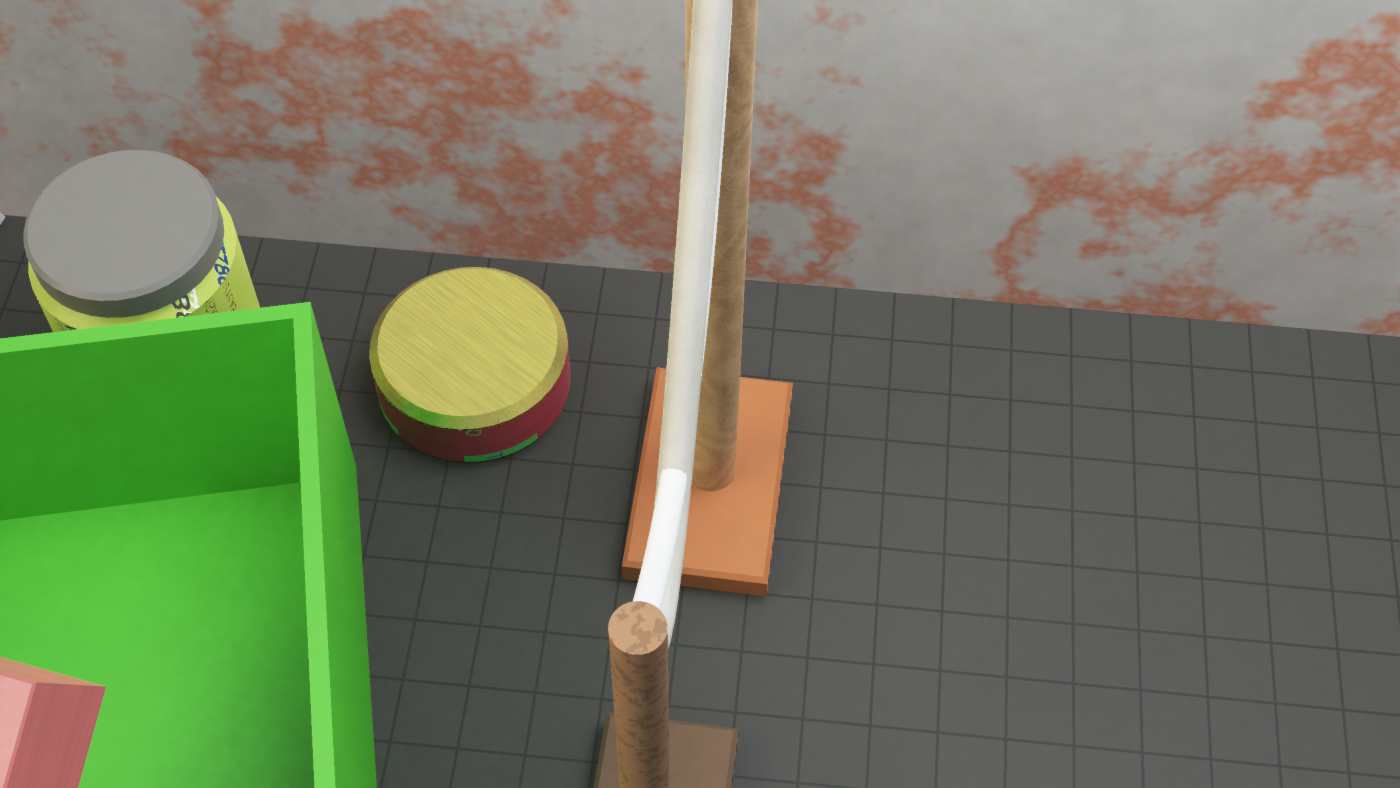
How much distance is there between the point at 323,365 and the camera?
0.730 metres

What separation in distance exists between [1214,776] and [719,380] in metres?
0.249

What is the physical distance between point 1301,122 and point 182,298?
732 mm

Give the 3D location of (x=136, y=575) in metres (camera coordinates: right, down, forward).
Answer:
(-0.233, 0.075, 0.778)

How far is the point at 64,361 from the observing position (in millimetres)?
708

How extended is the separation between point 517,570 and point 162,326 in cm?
17.8

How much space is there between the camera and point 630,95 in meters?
1.208

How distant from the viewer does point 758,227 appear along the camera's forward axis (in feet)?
4.288

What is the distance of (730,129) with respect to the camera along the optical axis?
0.599m

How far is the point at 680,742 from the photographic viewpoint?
72.7cm

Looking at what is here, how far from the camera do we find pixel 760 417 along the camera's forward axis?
809 millimetres

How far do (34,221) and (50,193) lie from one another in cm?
1.4

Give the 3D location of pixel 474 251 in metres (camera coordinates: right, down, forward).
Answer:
(-0.163, -0.103, 1.364)

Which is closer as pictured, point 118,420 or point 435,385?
point 118,420

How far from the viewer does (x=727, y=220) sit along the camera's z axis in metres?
0.638

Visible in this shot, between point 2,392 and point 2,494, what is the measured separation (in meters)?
0.075

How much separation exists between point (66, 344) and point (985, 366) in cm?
39.1

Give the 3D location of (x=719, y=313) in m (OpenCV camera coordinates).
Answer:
(0.007, -0.029, 0.682)

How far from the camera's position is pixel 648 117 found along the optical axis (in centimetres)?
122.3
